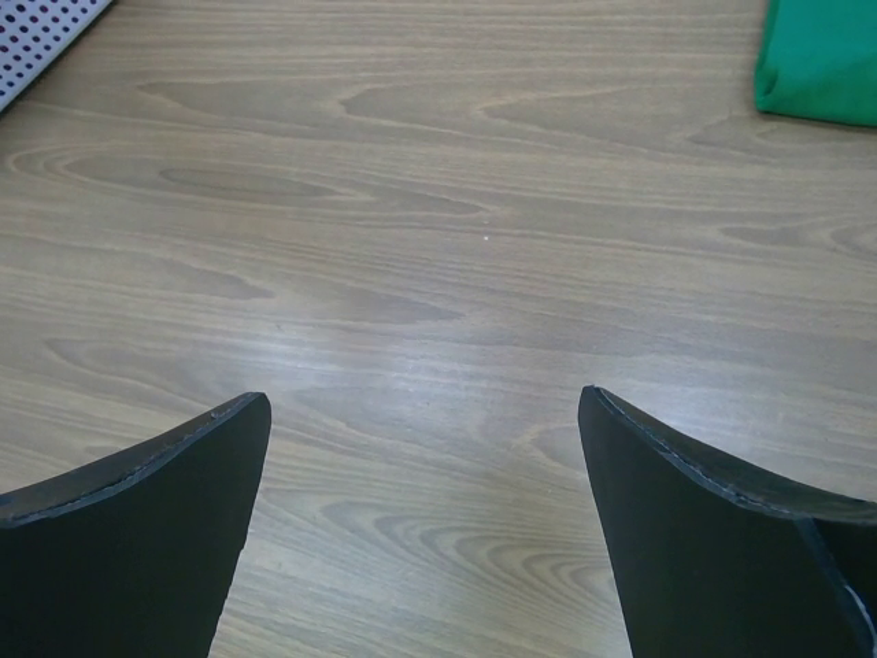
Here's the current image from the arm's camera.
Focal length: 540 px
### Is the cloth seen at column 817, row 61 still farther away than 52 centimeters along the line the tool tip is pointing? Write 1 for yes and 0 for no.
0

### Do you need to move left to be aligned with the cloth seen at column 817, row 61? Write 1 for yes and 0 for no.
0

